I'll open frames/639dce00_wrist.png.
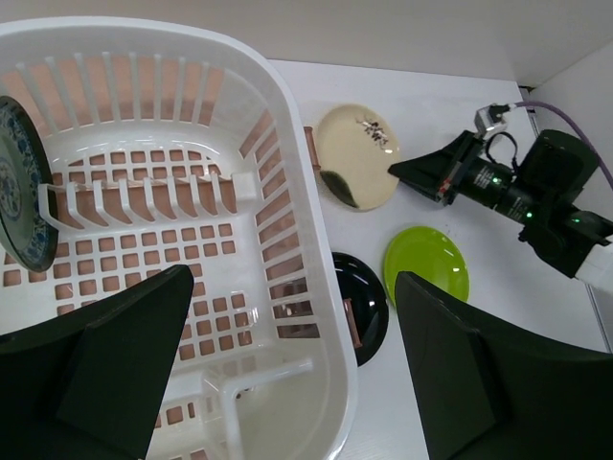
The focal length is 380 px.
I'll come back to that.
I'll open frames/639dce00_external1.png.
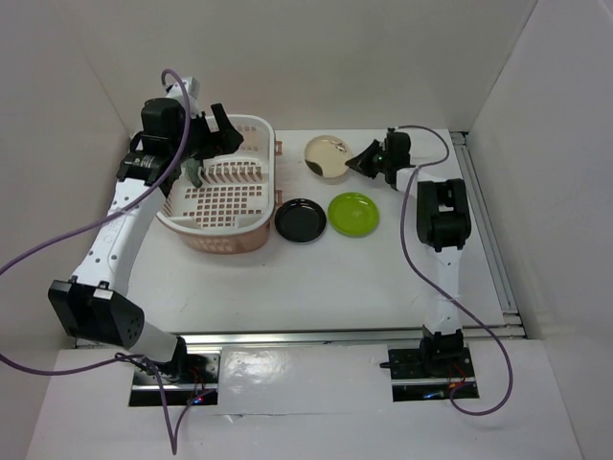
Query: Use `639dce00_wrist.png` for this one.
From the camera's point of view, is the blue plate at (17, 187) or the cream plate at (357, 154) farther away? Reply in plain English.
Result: Of the cream plate at (357, 154) and the blue plate at (17, 187), the more remote from the camera is the cream plate.
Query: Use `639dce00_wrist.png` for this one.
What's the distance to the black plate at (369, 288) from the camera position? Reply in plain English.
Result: The depth of the black plate at (369, 288) is 50.8 cm.
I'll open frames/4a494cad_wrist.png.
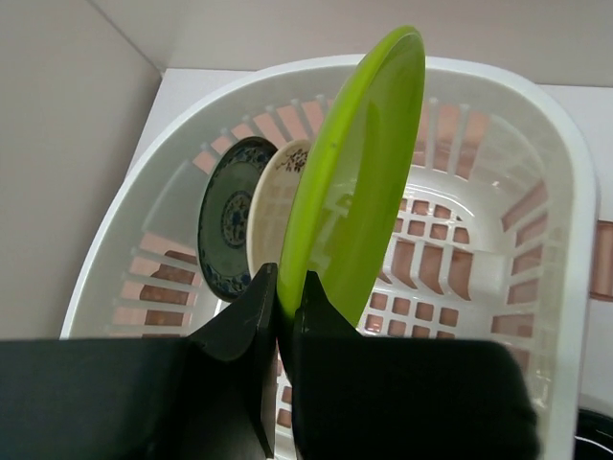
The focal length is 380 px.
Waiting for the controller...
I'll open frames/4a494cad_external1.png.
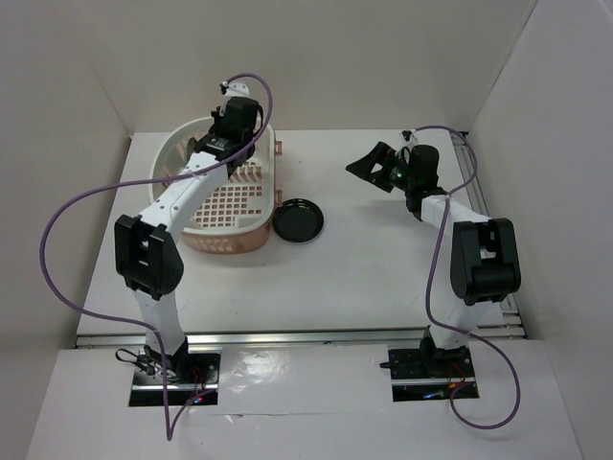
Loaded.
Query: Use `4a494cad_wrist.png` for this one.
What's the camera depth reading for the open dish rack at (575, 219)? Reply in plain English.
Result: The distance from the camera to the open dish rack at (575, 219) is 19.8 cm.
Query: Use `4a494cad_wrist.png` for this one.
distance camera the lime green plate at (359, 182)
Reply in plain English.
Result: Relative to the camera, the lime green plate at (359, 182) sits at a depth of 19.3 cm.
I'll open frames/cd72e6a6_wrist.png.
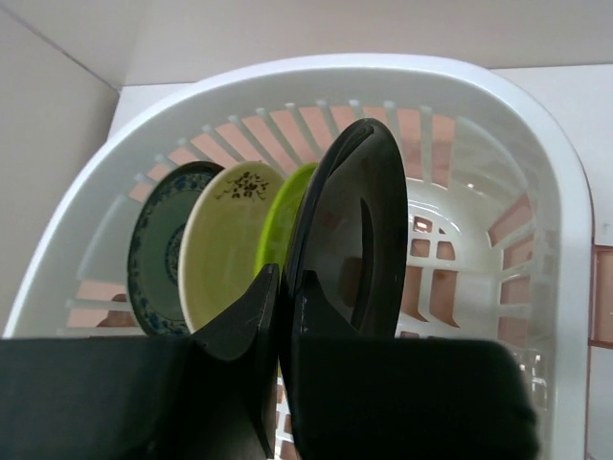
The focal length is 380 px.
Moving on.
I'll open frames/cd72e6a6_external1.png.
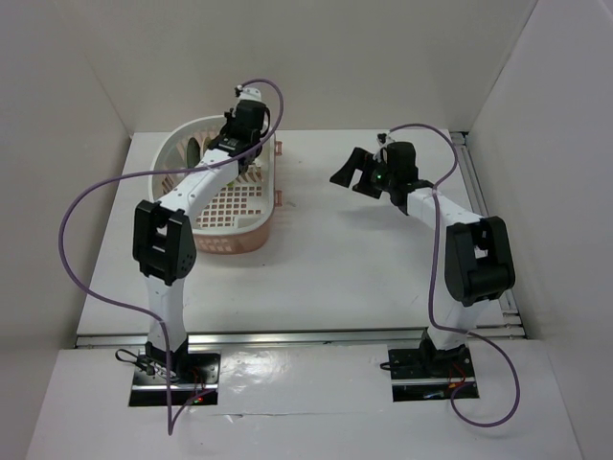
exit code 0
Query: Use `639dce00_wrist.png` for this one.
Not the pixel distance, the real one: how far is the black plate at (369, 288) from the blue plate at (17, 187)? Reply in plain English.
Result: distance from the black plate at (369, 288) to the blue plate at (17, 187) is roughly 39.9 cm
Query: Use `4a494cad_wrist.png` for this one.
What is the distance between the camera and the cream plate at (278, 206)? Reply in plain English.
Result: Judging by eye, the cream plate at (278, 206) is 29.1 cm from the camera.
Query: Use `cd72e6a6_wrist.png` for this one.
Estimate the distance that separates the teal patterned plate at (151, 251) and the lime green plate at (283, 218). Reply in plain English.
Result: The actual distance between the teal patterned plate at (151, 251) and the lime green plate at (283, 218) is close to 11.3 cm.
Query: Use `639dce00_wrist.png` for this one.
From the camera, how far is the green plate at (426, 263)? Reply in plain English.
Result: Seen from the camera, the green plate at (426, 263) lies at a depth of 56.6 cm.
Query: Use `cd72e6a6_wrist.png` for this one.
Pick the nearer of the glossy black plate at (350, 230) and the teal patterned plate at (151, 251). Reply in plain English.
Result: For the glossy black plate at (350, 230) versus the teal patterned plate at (151, 251), closer to the camera is the glossy black plate.
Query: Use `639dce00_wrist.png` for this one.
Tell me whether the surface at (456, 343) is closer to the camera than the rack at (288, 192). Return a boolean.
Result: true
